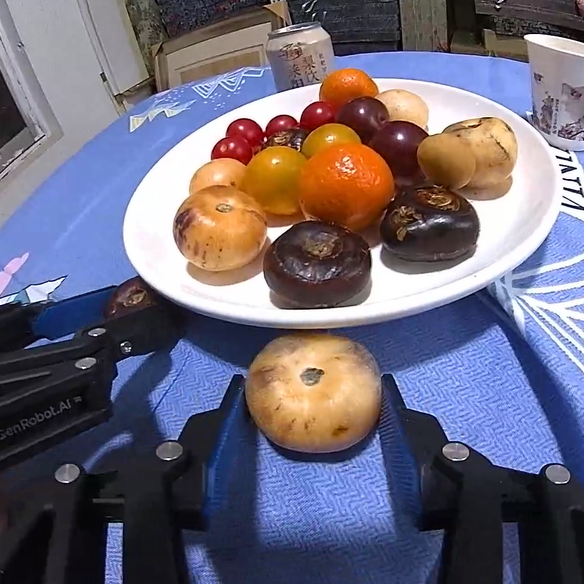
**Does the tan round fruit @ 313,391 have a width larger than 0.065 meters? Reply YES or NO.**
NO

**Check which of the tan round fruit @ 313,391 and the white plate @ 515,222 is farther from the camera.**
white plate

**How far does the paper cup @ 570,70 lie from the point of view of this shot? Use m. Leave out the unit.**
0.160

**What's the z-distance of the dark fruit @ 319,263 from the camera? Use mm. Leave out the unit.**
134

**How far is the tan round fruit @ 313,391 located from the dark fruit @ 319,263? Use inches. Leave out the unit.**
2.0

